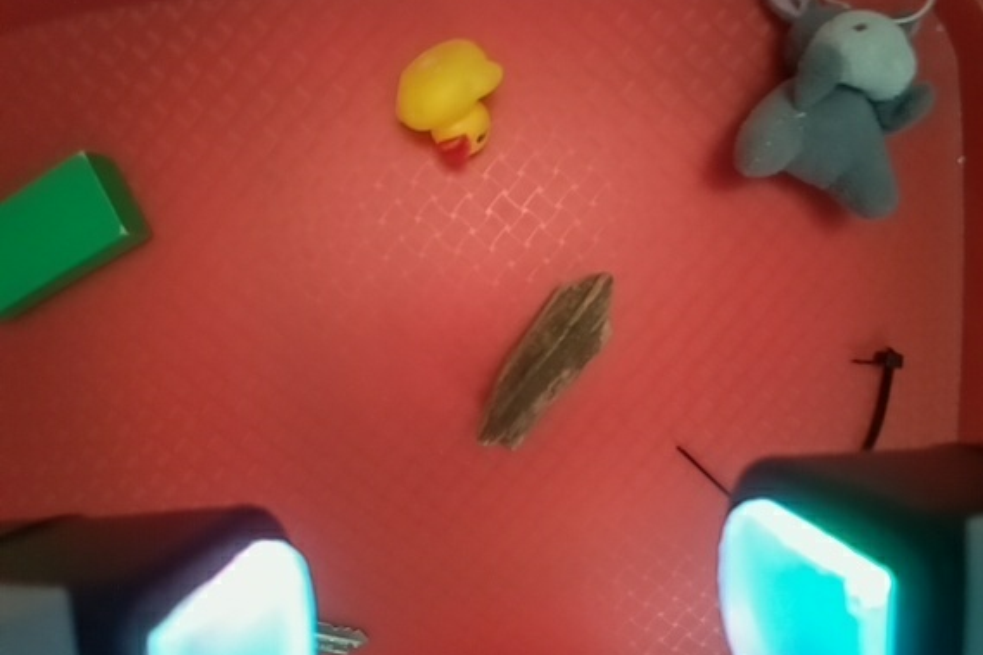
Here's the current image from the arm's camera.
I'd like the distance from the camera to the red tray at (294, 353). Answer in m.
Around 0.187 m.
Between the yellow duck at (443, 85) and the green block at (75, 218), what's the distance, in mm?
Around 118 mm.
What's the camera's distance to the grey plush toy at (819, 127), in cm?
Around 15.8 cm.
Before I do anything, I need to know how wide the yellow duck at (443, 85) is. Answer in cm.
Around 2.8 cm.
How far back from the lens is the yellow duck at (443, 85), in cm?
Around 16.2 cm.
